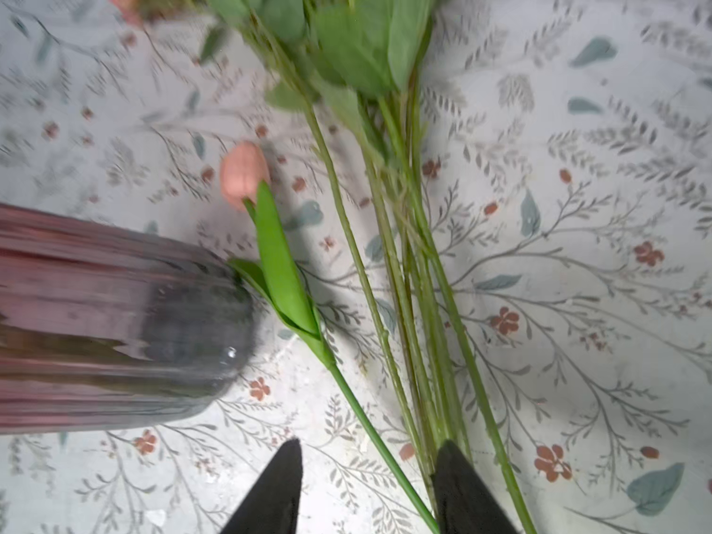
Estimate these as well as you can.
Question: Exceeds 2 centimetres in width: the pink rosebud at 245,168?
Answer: Yes

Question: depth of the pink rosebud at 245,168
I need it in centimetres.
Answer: About 21.0 centimetres

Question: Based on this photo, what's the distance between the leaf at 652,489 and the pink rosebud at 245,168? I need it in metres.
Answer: About 0.290 metres

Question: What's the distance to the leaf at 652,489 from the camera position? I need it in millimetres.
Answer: About 166 millimetres

